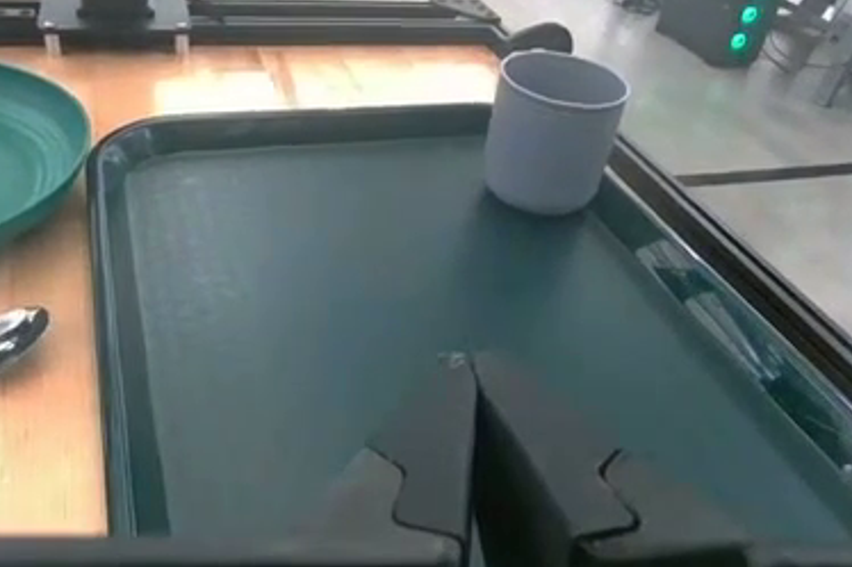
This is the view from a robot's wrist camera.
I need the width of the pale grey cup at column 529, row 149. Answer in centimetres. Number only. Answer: 8.4
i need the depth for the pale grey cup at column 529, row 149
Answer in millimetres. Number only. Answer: 489
